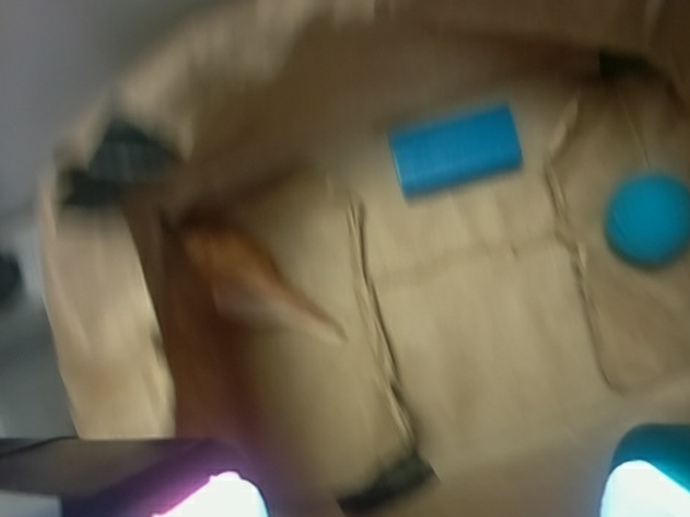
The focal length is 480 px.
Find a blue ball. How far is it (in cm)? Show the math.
Position in the image: (652, 210)
Opposite edges: (651, 174), (651, 267)
Apparent size = 267 - 174 = 93 px
True size ≈ 4.3 cm
Distance = focal length × true size / apparent size = 480 × 4.3 / 93 = 22.2 cm
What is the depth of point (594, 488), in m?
0.232
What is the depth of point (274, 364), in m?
0.242
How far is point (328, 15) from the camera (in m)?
0.157
